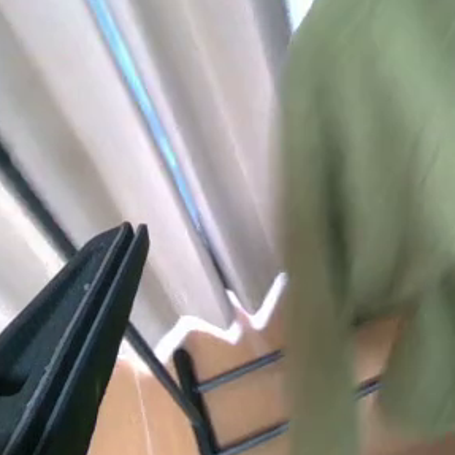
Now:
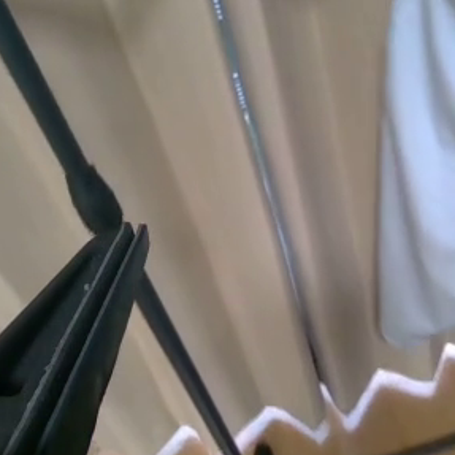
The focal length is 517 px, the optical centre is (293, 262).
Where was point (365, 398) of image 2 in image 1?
[270, 299]
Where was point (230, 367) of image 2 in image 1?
[140, 280]
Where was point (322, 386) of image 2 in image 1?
[228, 291]
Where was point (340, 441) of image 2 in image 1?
[250, 336]
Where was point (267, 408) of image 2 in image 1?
[181, 317]
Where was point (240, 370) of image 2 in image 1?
[150, 283]
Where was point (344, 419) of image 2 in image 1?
[251, 317]
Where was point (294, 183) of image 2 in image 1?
[165, 96]
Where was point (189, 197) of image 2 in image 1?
[70, 118]
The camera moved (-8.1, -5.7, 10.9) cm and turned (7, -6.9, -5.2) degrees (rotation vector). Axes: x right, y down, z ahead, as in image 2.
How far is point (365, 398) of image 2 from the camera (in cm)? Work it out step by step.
Match in image 1: (270, 299)
Lens distortion: small
Corrected for the turn = (270, 299) rotated by (-7, 6.9, 5.2) degrees = (326, 364)
Disparity in x = 326 - 365 = -39 px
Pixels from centre = 326 - 293 = 33 px
Depth = (focal length * move right - pixels from centre * move ahead) / disparity = (517 * (-8.1) - 33 * 10.9) / (-39) = (-4187.7 - 359.7) / (-39) = -4547.4 / (-39) = 116.6 cm
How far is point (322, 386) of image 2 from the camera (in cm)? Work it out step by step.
Match in image 1: (228, 291)
Lens distortion: small
Corrected for the turn = (228, 291) rotated by (-7, 6.9, 5.2) degrees = (285, 351)
Disparity in x = 285 - 322 = -37 px
Pixels from centre = 285 - 293 = -8 px
Depth = (focal length * move right - pixels from centre * move ahead) / disparity = (517 * (-8.1) - (-8) * 10.9) / (-37) = (-4187.7 - (-87.2)) / (-37) = -4100.5 / (-37) = 110.8 cm
